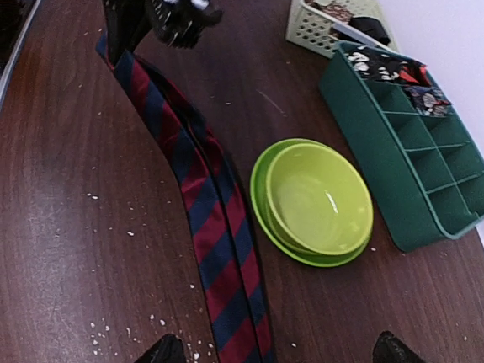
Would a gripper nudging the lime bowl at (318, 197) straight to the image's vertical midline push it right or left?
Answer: Left.
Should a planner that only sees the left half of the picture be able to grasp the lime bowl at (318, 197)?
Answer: No.
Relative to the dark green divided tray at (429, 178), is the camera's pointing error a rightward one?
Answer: No.
